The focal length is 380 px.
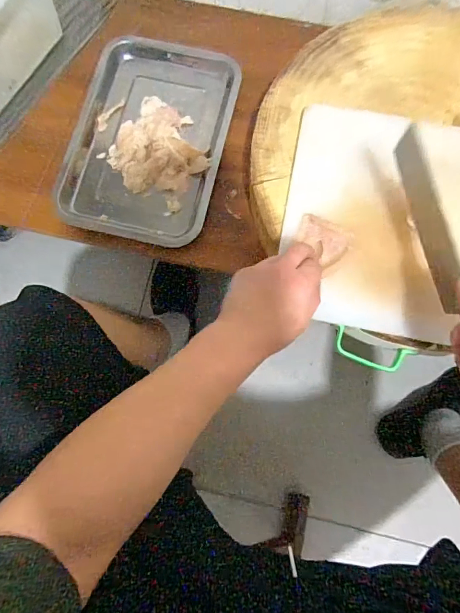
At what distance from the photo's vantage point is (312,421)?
2.614 feet

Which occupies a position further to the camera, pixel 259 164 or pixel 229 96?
pixel 229 96

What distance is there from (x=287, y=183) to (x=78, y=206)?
284 mm

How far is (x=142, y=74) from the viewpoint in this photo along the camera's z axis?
57.0 centimetres

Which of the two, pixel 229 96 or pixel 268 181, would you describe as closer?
pixel 268 181

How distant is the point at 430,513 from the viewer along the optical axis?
678 millimetres

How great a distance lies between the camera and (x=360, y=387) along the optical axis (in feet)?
2.549

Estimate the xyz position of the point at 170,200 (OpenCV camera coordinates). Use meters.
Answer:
(-0.084, -0.150, 0.536)

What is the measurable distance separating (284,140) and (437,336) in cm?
29.5

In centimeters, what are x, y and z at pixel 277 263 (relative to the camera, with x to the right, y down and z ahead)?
(4.7, -4.1, 36.9)

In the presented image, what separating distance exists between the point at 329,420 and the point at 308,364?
119 millimetres

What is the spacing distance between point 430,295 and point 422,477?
0.438 metres

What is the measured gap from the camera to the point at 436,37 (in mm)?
514

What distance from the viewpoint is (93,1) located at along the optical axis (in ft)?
1.885

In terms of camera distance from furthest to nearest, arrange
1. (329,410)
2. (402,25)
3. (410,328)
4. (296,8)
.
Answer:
(329,410) > (296,8) > (402,25) > (410,328)

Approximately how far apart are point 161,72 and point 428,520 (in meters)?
0.862

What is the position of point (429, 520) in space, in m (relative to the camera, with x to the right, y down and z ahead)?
(0.347, 0.372, 0.676)

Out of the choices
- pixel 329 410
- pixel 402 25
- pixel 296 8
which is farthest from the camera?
pixel 329 410

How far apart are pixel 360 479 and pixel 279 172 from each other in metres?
0.606

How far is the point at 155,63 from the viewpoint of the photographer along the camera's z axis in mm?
573

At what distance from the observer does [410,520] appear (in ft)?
2.276

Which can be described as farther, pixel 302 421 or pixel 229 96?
pixel 302 421

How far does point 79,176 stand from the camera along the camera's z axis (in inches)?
21.07
